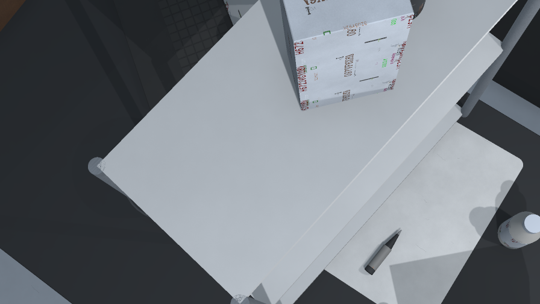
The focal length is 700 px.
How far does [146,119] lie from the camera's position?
681mm

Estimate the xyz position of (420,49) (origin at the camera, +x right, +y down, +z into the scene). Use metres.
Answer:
(0.147, -0.099, 0.677)

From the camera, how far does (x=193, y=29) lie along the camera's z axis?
137.5cm

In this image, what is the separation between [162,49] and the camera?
137.1 centimetres

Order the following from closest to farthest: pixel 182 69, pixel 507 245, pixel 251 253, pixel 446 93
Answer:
pixel 251 253 → pixel 446 93 → pixel 507 245 → pixel 182 69

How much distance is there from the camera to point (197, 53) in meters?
1.362

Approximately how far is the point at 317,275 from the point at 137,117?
0.461 metres

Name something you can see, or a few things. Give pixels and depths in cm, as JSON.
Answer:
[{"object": "bottle", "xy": [519, 230], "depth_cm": 113.8}, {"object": "box", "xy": [344, 47], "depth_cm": 53.9}, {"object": "marker", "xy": [381, 255], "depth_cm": 123.5}]

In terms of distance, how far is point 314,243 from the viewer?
0.947 m

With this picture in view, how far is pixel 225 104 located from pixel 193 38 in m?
0.721

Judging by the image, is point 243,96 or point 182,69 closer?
point 243,96

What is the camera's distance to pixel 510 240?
3.899 ft

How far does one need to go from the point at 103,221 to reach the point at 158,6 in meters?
0.437

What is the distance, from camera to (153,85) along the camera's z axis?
1354 millimetres

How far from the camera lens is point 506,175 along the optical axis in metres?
1.269

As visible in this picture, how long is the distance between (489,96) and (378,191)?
911 millimetres

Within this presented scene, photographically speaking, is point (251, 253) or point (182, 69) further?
point (182, 69)

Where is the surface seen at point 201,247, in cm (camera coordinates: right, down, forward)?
(-6.3, 8.8, 64.6)
